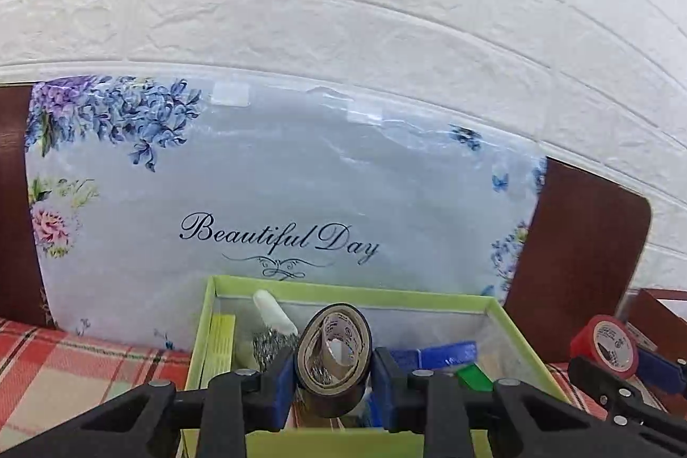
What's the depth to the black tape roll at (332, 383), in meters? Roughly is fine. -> Estimated at 0.13 meters.
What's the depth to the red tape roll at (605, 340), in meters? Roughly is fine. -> Estimated at 0.19 meters.
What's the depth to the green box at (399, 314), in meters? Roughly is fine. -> Estimated at 0.36 meters.
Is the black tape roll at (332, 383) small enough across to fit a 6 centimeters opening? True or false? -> True
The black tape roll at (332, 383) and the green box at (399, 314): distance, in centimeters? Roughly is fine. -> Around 24 centimeters, point to point.
